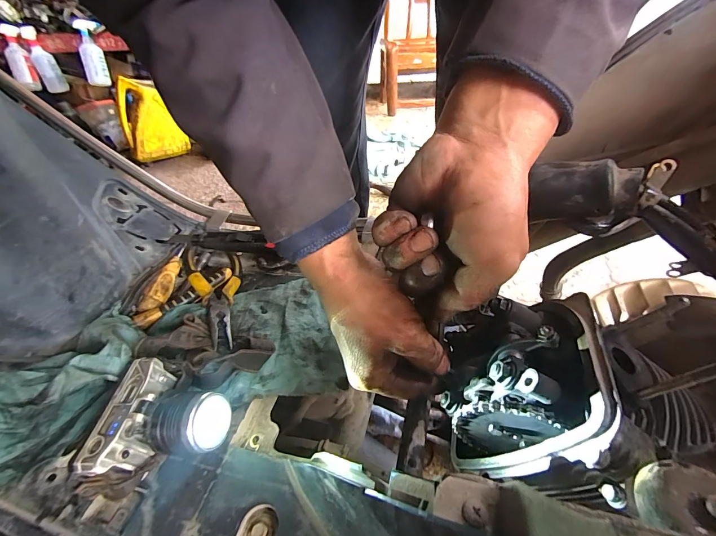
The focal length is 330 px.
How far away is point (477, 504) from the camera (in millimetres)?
128

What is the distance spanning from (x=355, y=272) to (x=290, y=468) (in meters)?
0.153

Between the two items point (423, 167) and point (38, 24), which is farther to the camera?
point (38, 24)

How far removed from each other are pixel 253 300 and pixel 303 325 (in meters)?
0.077

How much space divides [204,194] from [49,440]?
3.563ft

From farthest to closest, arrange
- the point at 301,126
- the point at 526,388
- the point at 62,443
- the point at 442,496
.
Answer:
the point at 62,443 → the point at 301,126 → the point at 526,388 → the point at 442,496

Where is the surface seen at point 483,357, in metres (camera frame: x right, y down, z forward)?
(0.096, 0.068, 0.255)

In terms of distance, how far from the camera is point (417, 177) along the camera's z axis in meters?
0.199

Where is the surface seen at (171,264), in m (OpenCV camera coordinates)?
(-0.244, -0.004, 0.437)

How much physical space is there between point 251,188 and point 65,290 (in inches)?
11.46

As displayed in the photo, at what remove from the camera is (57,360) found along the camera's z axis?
1.048ft

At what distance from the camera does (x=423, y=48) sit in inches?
64.98

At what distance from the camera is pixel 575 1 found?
0.164 metres

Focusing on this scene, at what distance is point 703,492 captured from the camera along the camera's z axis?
126 mm

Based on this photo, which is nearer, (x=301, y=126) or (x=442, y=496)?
(x=442, y=496)

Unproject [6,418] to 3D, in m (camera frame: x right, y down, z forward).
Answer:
(-0.300, 0.128, 0.286)

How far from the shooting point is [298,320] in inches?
14.36

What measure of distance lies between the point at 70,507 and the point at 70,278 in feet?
0.727

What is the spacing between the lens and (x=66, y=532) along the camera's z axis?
0.243m

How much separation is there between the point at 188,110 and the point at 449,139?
0.166 m

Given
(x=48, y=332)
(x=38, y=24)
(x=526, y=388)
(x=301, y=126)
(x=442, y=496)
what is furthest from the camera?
(x=38, y=24)

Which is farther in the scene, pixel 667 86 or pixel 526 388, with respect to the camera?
pixel 667 86

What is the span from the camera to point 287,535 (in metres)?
0.215
